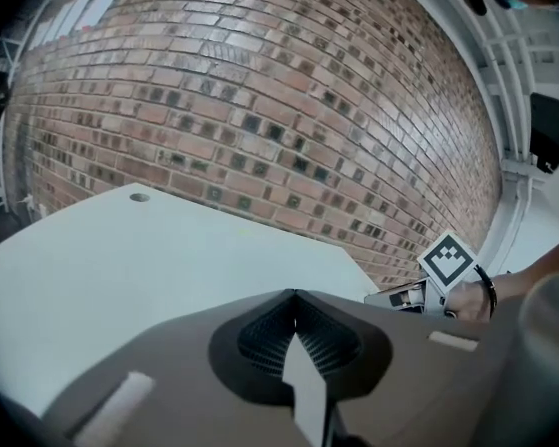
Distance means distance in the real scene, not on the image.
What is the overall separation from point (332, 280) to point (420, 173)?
0.68 metres

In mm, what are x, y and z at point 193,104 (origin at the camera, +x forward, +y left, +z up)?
(342, 263, 347)

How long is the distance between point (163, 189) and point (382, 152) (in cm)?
80.0

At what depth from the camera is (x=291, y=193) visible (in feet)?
1.62

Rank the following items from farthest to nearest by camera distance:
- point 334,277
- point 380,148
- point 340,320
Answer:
point 380,148 → point 334,277 → point 340,320

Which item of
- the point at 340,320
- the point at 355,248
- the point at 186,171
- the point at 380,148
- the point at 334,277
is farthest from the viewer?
the point at 355,248

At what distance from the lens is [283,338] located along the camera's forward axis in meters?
0.09

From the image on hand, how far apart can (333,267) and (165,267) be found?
1.330 ft

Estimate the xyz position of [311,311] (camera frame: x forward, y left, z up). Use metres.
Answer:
(0.085, -0.019, -0.055)

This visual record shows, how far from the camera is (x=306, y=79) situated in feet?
1.14

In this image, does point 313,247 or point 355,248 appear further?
point 355,248

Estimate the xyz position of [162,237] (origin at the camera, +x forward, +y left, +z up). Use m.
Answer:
(0.261, 0.231, -0.030)

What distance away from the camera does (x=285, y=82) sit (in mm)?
348

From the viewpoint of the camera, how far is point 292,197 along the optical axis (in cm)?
50.0

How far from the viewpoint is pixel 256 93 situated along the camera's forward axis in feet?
1.17

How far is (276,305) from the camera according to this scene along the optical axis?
0.09 m

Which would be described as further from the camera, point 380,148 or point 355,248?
point 355,248

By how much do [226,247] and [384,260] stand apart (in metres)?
0.79

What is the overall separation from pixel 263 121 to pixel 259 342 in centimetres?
49.0

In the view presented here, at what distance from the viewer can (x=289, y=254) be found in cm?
40.1

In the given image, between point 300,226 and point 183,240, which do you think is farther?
point 300,226

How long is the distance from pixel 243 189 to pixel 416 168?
766 millimetres

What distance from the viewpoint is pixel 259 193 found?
0.48m
